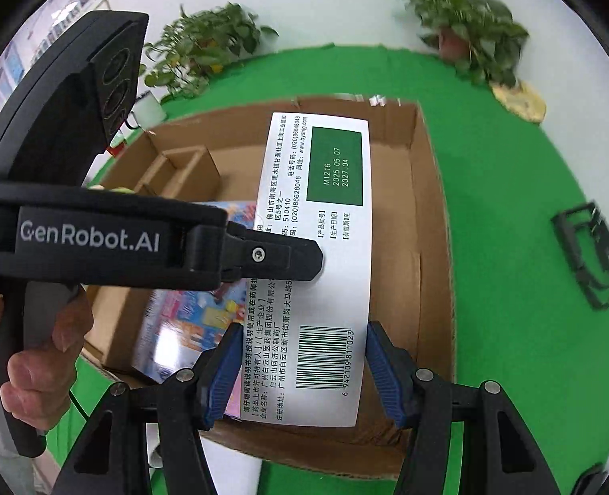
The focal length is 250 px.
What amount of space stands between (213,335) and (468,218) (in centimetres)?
32.8

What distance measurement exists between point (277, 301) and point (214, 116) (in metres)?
0.369

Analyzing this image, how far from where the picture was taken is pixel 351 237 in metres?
0.126

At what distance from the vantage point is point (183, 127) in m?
0.372

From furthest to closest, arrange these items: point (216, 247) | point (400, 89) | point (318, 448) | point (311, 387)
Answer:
1. point (400, 89)
2. point (318, 448)
3. point (311, 387)
4. point (216, 247)

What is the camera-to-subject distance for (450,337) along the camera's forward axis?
0.139 metres

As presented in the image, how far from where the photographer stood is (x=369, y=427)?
6.66 inches

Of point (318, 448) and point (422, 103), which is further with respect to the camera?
point (422, 103)

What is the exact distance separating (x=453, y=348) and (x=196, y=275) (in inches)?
6.22

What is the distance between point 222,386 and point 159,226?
2.41 inches

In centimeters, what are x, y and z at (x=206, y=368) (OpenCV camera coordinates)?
(-3.6, 4.4, 7.6)

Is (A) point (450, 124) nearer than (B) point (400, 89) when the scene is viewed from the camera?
Yes

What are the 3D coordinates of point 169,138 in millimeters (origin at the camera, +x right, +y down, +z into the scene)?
(-260, -216, 392)

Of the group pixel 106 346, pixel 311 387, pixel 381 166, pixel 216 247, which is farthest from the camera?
pixel 381 166

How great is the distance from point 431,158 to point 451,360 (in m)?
0.192

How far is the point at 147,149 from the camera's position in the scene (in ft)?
1.290

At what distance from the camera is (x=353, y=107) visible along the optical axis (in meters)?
0.301

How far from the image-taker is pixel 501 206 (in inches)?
10.62

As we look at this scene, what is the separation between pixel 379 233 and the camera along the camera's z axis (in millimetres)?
263

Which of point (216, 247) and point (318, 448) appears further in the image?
point (318, 448)

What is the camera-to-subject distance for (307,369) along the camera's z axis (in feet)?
0.354

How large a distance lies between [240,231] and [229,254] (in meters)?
0.012

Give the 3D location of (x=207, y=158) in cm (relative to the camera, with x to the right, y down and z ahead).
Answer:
(-13.7, -12.8, 31.4)
